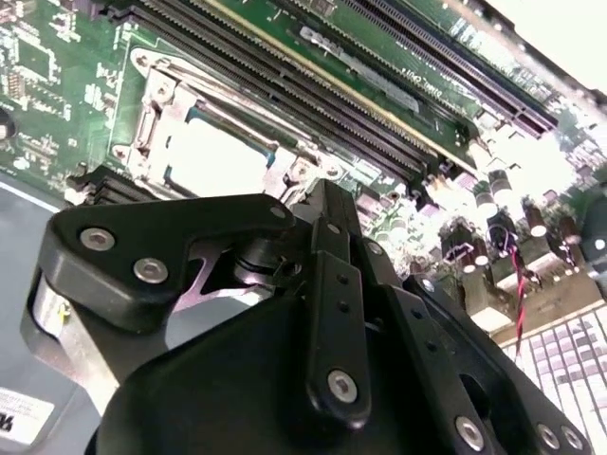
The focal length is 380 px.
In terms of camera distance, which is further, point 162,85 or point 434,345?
point 162,85

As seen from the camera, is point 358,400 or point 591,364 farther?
point 591,364

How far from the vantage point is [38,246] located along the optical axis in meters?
0.210

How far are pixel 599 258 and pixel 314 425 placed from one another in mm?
158

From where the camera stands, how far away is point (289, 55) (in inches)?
4.38

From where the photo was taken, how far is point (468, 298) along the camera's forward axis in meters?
0.198

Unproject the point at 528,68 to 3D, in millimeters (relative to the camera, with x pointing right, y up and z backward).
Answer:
(80, 55, -131)

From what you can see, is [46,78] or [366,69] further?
[46,78]

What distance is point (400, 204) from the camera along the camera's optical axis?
18.4 cm

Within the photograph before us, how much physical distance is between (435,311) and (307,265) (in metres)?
0.043

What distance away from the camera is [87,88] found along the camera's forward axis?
0.172m

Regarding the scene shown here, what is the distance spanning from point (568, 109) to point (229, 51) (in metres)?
0.131

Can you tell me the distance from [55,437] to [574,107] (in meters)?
0.256

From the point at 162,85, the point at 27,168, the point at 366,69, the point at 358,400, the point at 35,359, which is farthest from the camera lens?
the point at 27,168

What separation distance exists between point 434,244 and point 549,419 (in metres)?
0.117

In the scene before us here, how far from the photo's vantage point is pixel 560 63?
6.6cm

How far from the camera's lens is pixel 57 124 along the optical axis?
0.624 feet

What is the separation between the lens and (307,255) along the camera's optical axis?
0.107 meters

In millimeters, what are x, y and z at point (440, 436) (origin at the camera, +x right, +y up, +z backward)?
(24, -36, -64)

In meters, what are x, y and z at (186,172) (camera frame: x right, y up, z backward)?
(-0.057, 0.025, -0.186)

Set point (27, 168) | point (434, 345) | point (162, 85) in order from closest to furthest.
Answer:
point (434, 345) → point (162, 85) → point (27, 168)

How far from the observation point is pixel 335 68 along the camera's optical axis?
0.121 meters

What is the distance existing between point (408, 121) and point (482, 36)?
0.134 ft
